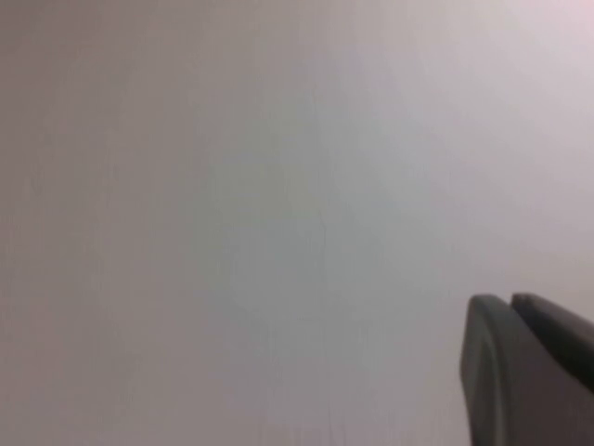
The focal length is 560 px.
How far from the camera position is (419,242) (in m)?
0.819

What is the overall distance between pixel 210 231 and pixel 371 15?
40.1 cm

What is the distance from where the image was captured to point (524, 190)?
81.3 centimetres

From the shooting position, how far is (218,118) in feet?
2.770

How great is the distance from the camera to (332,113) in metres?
0.837

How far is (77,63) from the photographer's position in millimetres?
859

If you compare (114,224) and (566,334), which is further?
(114,224)

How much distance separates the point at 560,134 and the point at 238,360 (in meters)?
0.567

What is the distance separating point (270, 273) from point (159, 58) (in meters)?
0.367

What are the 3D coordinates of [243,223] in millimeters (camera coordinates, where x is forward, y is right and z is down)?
(832, -69, -9)

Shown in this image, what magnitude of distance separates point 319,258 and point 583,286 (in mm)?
369

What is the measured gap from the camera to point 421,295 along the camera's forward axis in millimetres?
813

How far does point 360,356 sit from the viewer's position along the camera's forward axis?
2.658ft

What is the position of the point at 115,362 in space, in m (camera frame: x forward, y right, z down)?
(0.828, -0.255, 0.196)

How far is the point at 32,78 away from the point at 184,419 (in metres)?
0.561

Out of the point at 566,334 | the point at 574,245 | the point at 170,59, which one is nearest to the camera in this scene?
the point at 566,334

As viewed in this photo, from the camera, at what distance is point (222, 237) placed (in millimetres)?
832

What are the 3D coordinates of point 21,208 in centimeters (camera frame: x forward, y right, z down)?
(85.2, -40.3, -3.1)

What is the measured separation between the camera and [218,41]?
2.783ft

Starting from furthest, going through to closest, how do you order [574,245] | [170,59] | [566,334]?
[170,59]
[574,245]
[566,334]

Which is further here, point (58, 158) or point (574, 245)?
point (58, 158)

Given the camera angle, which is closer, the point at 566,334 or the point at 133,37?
the point at 566,334

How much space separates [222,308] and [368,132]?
0.340m
